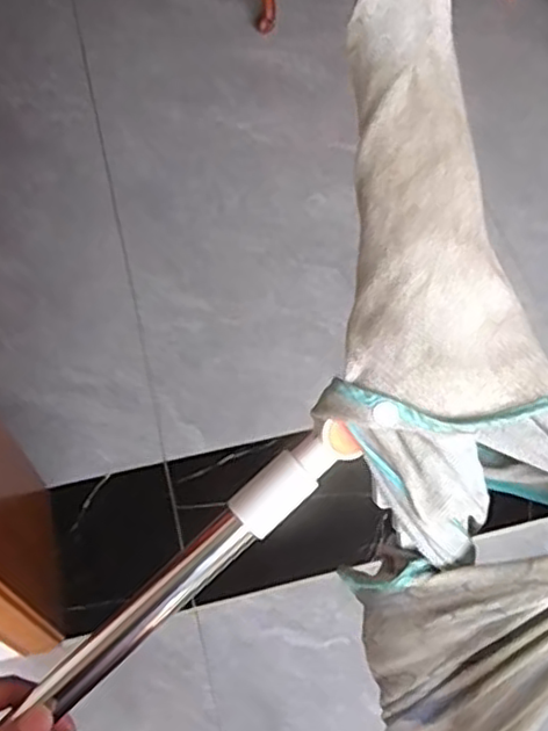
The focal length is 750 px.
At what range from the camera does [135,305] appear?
5.340ft

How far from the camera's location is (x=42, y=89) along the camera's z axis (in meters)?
1.932

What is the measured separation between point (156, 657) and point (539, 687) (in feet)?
3.343

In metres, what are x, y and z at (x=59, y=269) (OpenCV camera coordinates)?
(-0.480, -0.212, 1.717)

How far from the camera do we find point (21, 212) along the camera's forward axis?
5.845 ft

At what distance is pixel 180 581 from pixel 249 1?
6.864 ft

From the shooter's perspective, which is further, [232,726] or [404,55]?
[232,726]

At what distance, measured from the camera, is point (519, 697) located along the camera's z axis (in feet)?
1.308

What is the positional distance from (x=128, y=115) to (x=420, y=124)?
1.706m

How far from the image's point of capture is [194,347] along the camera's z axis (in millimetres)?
1558

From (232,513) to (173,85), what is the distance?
179.3 cm

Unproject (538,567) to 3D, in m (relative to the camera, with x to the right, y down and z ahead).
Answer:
(0.137, 0.105, 0.376)

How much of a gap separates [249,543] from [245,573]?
95.8 centimetres

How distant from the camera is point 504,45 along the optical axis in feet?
6.640

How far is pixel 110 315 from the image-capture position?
1.628m

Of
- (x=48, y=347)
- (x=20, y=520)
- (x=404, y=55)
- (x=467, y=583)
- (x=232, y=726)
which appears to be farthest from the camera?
(x=48, y=347)

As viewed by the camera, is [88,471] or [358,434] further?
[88,471]

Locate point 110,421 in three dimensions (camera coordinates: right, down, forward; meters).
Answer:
(-0.323, 0.113, 1.487)

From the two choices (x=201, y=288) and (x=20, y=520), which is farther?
(x=201, y=288)

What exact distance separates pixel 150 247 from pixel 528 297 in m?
0.857

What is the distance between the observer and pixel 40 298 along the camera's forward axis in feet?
5.488

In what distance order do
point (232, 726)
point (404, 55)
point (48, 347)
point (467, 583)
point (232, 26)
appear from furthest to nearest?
1. point (232, 26)
2. point (48, 347)
3. point (232, 726)
4. point (467, 583)
5. point (404, 55)

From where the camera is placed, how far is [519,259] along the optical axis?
1754 mm
